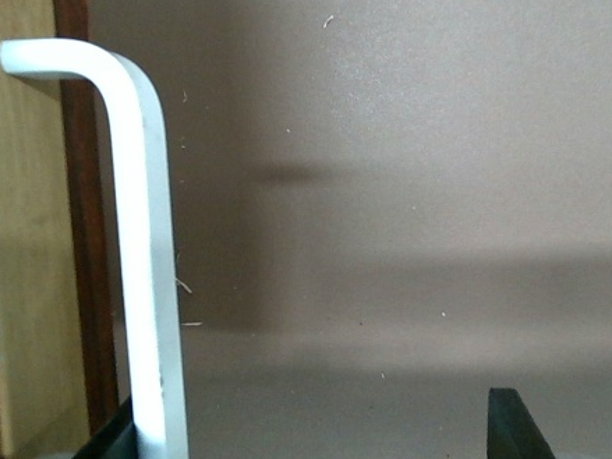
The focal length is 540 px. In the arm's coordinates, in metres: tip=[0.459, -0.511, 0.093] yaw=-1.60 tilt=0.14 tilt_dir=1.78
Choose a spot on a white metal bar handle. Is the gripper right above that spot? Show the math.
White metal bar handle: pixel (56, 57)
Where the gripper would land: (372, 298)
Offset right in the image ≈ -0.052 m
Offset up in the image ≈ 0.099 m
Image right, in the arm's axes = (cos(yaw), sin(yaw)) = (cos(-1.60), sin(-1.60)) = (-0.029, -1.000)
Image up, in the arm's axes = (-sin(yaw), cos(yaw)) = (1.000, -0.029)
Move = offset right × image right + offset up × image up = -0.052 × (-0.029, -1.000) + 0.099 × (1.000, -0.029) = (0.101, 0.049) m
New position = tip + move = (0.459, -0.511) + (0.101, 0.049) = (0.560, -0.462) m
Length of the move = √(0.101² + 0.049²) = 0.112 m
Lined up (within 0.02 m)? 0.112 ≥ 0.02, so no
